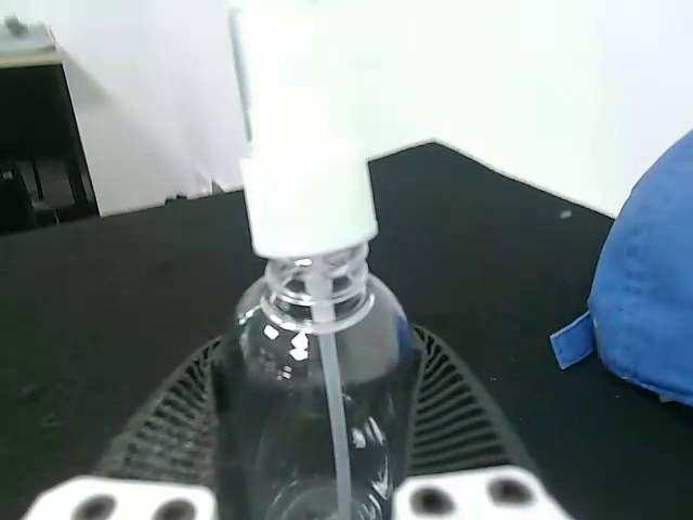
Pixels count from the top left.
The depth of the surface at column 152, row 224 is 0.352 m.
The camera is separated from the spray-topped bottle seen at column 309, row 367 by 0.108 m.
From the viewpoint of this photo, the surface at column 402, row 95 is 0.609 m away.
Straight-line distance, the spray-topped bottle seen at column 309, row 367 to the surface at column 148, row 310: 0.188 m.
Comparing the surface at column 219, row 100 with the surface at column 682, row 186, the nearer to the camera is the surface at column 682, row 186.
